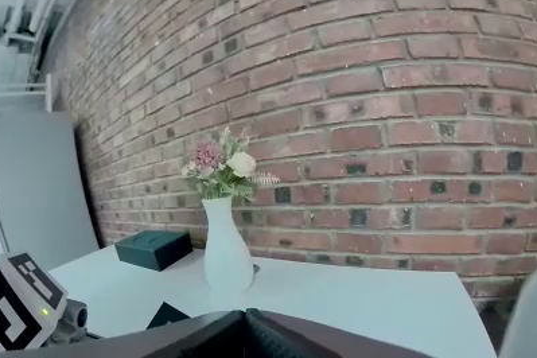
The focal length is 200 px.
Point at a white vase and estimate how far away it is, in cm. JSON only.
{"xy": [228, 256], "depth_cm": 40.6}
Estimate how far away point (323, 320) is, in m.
0.31
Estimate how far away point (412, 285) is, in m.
0.33
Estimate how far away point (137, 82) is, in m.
0.69
